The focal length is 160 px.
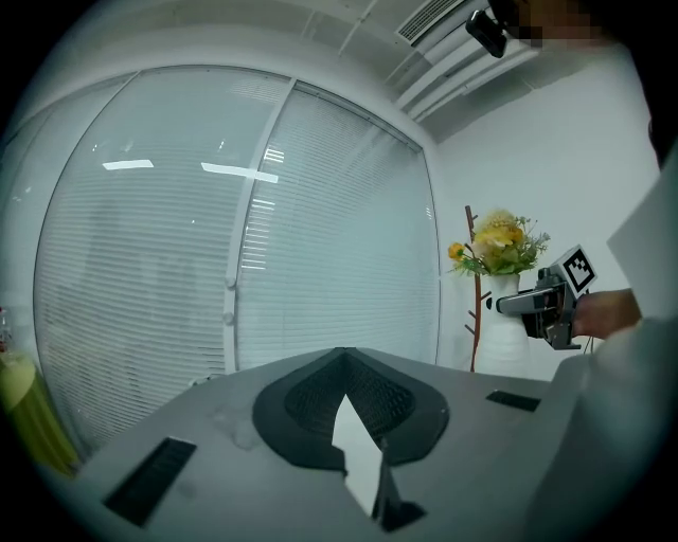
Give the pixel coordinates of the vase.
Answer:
(510, 330)

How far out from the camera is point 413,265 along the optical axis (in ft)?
2.49

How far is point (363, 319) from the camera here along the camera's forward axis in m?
0.59

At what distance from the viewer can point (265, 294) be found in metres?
0.44

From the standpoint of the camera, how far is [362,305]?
591 millimetres

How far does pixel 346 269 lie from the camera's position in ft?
1.87

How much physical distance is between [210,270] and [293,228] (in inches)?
10.95

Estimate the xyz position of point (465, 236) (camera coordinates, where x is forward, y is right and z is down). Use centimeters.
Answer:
(94.3, 87.9, -23.4)

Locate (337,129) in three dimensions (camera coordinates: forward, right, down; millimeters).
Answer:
(608, -13, -659)

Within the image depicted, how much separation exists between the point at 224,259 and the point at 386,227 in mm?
628

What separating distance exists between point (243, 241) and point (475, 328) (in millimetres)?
1177

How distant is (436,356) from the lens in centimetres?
83.4

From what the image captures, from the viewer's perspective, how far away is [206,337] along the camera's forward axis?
0.35m

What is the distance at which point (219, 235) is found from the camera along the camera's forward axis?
386mm

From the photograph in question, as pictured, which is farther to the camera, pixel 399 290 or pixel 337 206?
pixel 399 290

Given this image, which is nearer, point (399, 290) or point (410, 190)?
point (399, 290)

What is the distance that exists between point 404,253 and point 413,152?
0.78 m

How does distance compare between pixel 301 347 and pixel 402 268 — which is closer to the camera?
pixel 301 347
